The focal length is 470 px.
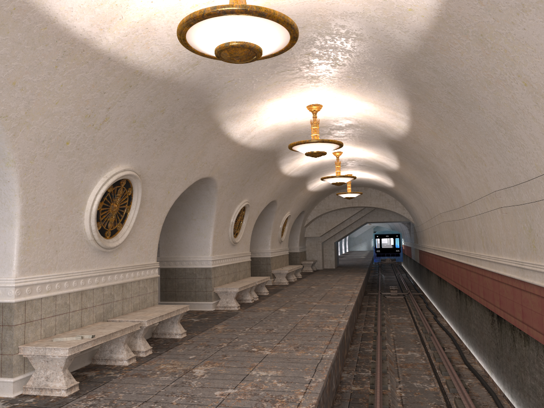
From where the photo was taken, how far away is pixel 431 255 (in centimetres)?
1706

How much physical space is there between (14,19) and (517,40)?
13.0 ft

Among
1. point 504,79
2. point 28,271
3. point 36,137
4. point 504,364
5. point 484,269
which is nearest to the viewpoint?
point 504,79

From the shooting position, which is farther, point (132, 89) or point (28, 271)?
point (132, 89)

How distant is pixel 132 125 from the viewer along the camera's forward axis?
241 inches

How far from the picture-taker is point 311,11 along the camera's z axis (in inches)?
198

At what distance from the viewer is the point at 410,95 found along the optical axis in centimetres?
668

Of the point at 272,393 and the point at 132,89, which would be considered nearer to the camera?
the point at 272,393

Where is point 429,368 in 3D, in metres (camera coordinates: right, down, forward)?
(3.25, 3.39, 9.72)

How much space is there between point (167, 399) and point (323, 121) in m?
6.67

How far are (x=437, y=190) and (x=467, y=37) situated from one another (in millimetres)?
7459

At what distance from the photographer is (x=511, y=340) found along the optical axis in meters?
7.19

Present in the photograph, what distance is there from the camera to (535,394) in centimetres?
612

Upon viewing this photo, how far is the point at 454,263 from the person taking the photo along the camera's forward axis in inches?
465

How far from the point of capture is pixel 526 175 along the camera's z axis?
517 cm

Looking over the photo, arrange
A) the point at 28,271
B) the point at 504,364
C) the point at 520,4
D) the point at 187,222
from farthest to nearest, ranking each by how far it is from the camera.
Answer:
the point at 187,222
the point at 504,364
the point at 28,271
the point at 520,4

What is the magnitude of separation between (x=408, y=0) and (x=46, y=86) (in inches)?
137

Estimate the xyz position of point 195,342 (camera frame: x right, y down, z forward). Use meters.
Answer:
(-1.19, 2.16, 7.37)

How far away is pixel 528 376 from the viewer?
21.0 ft

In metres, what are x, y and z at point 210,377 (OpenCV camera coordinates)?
(-0.72, 2.01, 5.45)

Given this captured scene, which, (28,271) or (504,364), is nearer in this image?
(28,271)

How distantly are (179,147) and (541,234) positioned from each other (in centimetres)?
519

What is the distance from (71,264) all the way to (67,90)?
2.27 metres
